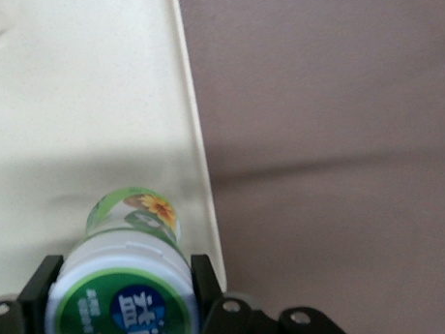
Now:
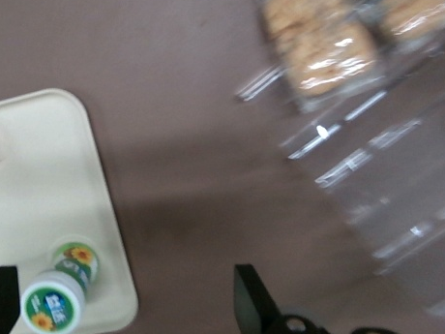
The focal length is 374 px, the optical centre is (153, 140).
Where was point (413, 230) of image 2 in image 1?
out of view
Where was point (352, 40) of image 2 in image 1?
out of view
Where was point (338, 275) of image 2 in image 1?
out of view
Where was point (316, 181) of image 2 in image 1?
out of view
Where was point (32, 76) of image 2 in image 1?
out of view
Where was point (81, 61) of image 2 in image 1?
out of view
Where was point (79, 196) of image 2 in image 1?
[139, 98]
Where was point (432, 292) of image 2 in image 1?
out of view
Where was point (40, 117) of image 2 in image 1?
out of view
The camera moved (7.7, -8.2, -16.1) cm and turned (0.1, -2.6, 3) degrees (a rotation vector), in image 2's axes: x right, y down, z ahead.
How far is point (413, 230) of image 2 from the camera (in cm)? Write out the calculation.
In image 1: out of view, so can't triangulate
Depth by eye ≈ 36.6 cm
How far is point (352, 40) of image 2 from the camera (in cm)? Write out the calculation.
In image 1: out of view, so can't triangulate
Depth by eye ≈ 28.9 cm
